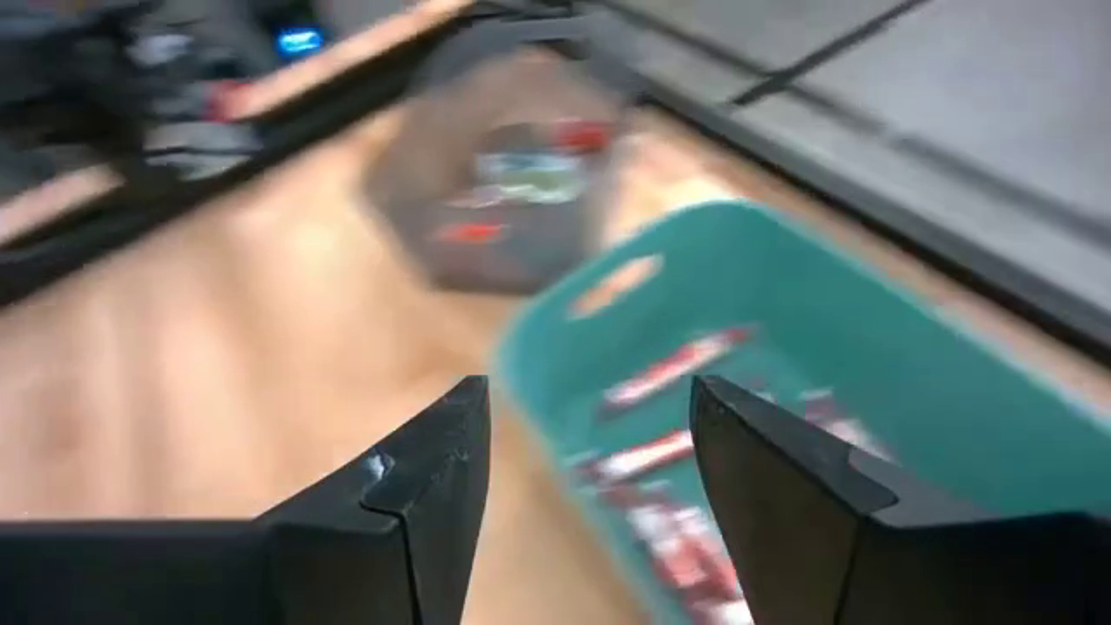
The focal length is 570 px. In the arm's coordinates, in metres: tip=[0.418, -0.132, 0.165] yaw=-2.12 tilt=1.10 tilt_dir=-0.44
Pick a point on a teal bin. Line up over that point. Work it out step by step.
Teal bin: pixel (974, 424)
Where the gripper would land: (659, 588)
Gap right in the picture ≈ 0.123 m
Gap up in the picture ≈ 0.047 m
Picture right, in the arm's axes = (cos(yaw), sin(yaw)) = (cos(-2.12), sin(-2.12)) = (-0.522, -0.853)
Picture up, in the arm's axes = (-sin(yaw), cos(yaw)) = (0.853, -0.522)
Move = gap right * picture right + gap up * picture up = 0.123 * (-0.522, -0.853) + 0.047 * (0.853, -0.522) = (-0.024, -0.129) m
New position = tip + move = (0.418, -0.132) + (-0.024, -0.129) = (0.394, -0.261) m
Distance to move = sqrt((-0.024)^2 + (-0.129)^2) = 0.131 m
Lined up to begin with (within 0.02 m)? 0.131 >= 0.02, so no
